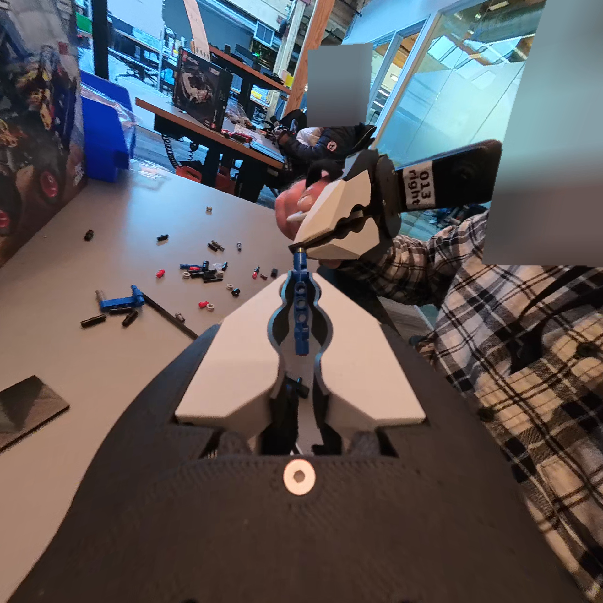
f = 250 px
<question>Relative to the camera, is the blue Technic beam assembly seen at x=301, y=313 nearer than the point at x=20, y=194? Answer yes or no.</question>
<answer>Yes</answer>
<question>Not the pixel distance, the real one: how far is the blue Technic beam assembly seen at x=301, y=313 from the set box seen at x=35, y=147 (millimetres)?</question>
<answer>290 millimetres</answer>
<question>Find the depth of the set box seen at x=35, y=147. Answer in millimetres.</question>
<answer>That's 226 millimetres.</answer>
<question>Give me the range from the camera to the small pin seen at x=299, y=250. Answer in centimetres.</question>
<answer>14.1 centimetres from the camera.</answer>
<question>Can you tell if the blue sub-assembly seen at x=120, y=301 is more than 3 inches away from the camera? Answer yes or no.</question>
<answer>Yes</answer>
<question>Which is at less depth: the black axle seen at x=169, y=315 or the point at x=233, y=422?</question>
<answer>The point at x=233, y=422, I think.</answer>
